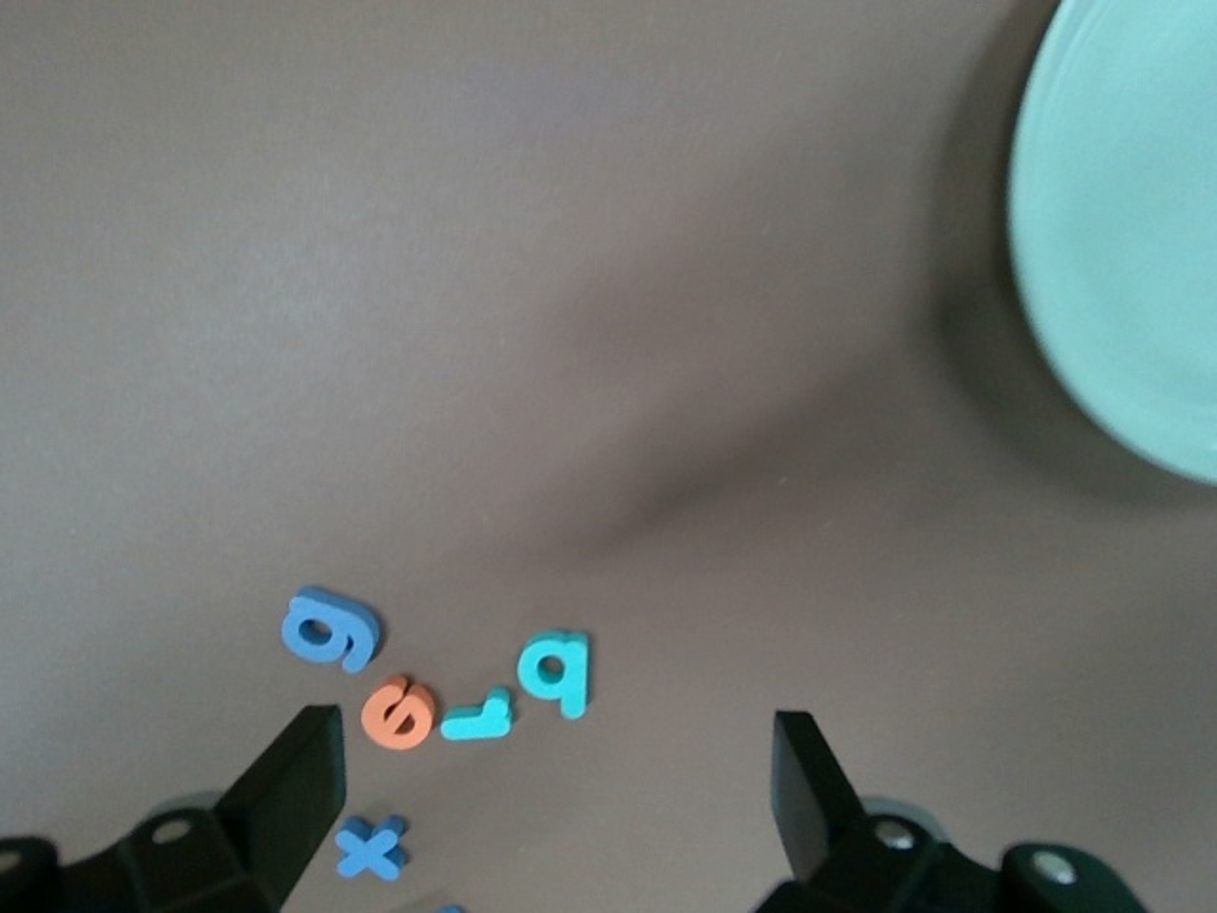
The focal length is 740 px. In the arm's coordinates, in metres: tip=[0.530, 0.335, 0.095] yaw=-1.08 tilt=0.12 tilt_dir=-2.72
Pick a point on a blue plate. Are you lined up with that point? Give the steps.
Blue plate: pixel (1113, 166)
Going straight down, the gripper lands at: (582, 561)
Gap right in the picture ≈ 0.166 m
Gap up in the picture ≈ 0.130 m
Picture right, in the arm's axes = (cos(yaw), sin(yaw)) = (cos(-1.08), sin(-1.08)) = (0.471, -0.882)
Picture up, in the arm's axes = (-sin(yaw), cos(yaw)) = (0.882, 0.471)
Move = gap right · picture right + gap up · picture up = 0.166 · (0.471, -0.882) + 0.130 · (0.882, 0.471) = (0.193, -0.085) m
New position = tip + move = (0.530, 0.335) + (0.193, -0.085) = (0.723, 0.250) m
Length of the move = √(0.193² + (-0.085)²) = 0.211 m
Lined up (within 0.02 m)? 0.211 ≥ 0.02, so no
